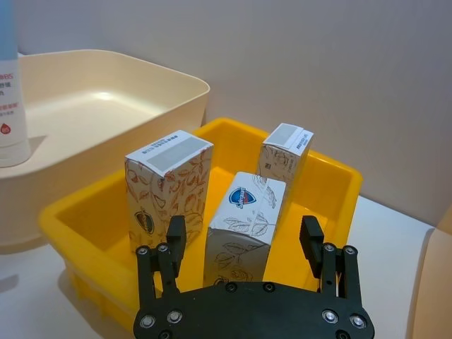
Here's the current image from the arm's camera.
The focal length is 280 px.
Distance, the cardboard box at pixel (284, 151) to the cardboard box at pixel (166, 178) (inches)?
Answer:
Approx. 4.2 in
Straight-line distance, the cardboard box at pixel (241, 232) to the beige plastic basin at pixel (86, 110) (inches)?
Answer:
Approx. 16.2 in
